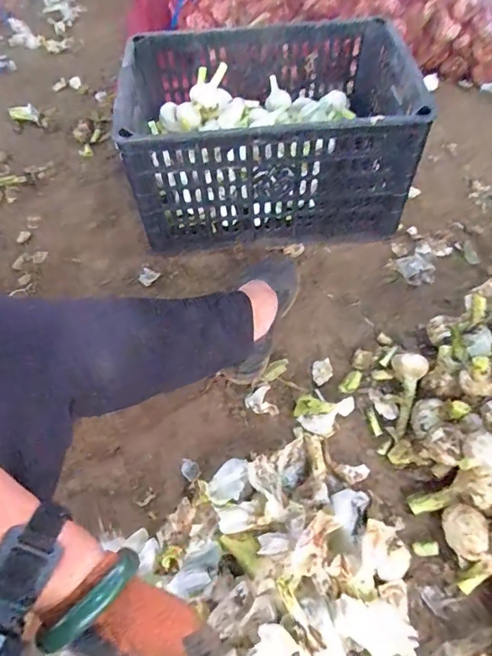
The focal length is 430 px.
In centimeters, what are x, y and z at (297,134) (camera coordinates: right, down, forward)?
(6.9, -26.1, 57.6)

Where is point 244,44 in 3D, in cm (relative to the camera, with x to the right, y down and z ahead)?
(-0.3, -47.8, 72.2)

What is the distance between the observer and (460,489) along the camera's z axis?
0.524 metres

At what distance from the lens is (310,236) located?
29.07 inches

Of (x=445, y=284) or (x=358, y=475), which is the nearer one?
(x=358, y=475)

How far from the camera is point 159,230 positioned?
711 millimetres

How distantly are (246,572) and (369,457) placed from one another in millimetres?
220

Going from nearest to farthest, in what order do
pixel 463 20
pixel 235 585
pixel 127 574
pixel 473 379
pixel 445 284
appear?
pixel 127 574 → pixel 235 585 → pixel 473 379 → pixel 445 284 → pixel 463 20

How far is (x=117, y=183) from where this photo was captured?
84.2cm

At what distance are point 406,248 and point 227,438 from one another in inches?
17.08

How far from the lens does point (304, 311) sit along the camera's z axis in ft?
2.232

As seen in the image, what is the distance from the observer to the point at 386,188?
25.83 inches

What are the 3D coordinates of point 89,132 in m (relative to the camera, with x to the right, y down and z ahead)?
(-0.333, -0.416, 0.909)

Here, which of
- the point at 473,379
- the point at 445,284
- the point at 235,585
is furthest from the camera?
the point at 445,284

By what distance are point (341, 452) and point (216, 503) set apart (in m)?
0.185

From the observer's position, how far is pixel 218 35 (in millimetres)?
718

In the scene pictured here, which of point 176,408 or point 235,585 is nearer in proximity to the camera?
point 235,585

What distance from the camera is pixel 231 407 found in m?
0.621

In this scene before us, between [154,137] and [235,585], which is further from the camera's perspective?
[154,137]

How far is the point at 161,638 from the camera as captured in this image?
10.73 inches

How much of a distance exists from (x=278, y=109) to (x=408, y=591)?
74.4 centimetres

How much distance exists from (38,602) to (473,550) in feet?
1.492

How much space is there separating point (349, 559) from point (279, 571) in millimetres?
91
